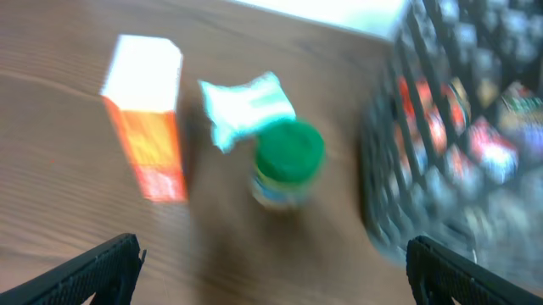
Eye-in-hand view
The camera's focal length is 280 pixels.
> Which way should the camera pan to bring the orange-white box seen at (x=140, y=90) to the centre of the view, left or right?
left
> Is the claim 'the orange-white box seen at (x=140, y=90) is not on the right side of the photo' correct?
yes
